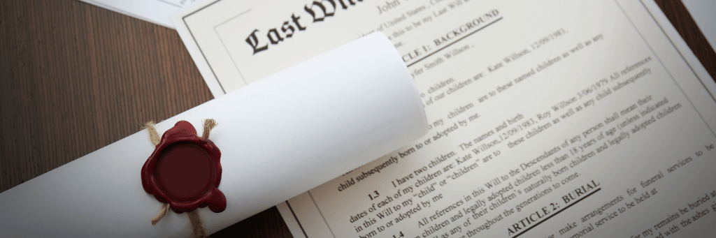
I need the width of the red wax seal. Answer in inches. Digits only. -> 1.3
